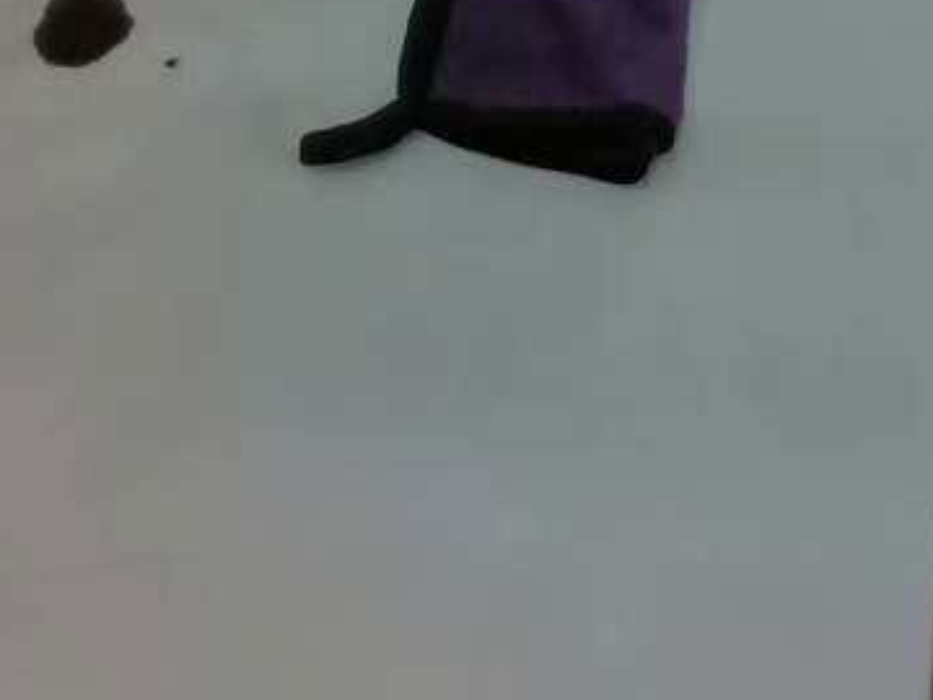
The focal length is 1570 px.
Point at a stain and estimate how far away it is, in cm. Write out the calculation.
Location: (89, 24)
Endpoints: (38, 46), (124, 3)
Size in pixels = sqrt((124 - 38)**2 + (46 - 3)**2) = 96 px
Physical size ~ 3.4 cm
Distance from the camera = focal length * physical size / size in pixels = 1570 * 3.4 / 96 = 55.6 cm
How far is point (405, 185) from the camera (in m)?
0.546
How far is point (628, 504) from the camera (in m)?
0.490
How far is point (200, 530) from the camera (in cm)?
48.6
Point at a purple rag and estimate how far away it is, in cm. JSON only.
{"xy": [548, 27], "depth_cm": 57.2}
